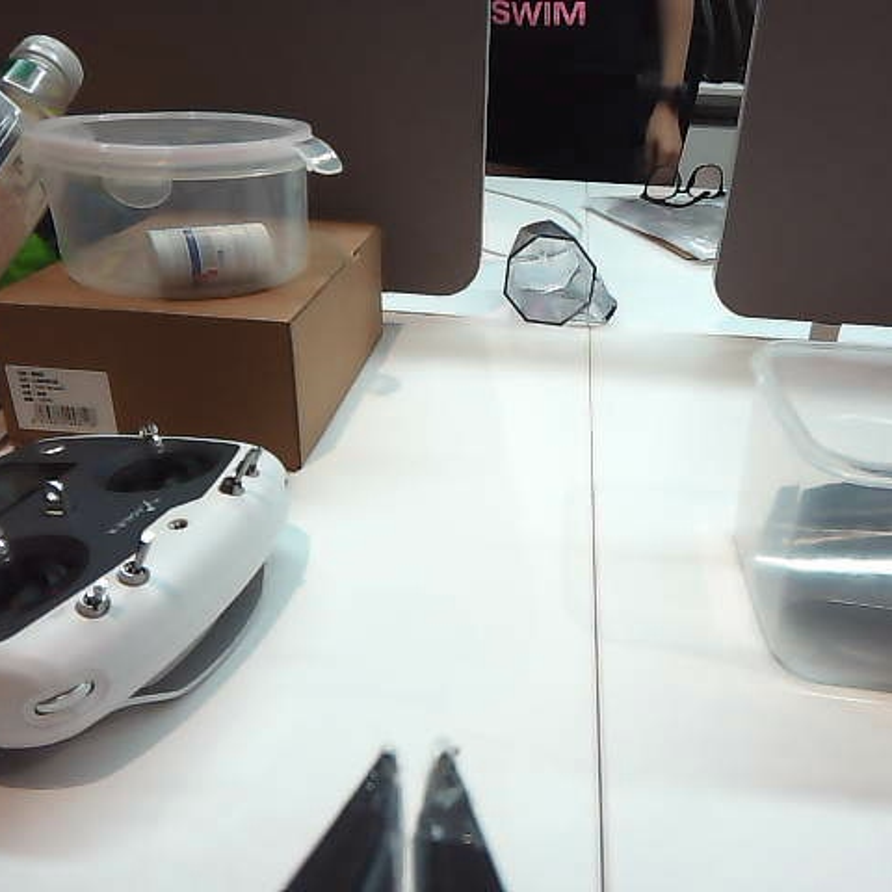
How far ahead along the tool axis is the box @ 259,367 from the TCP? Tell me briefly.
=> 34.6 cm along the approach axis.
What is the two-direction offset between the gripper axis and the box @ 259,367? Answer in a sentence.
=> It's 12.2 cm left and 9.9 cm down in the gripper's frame.
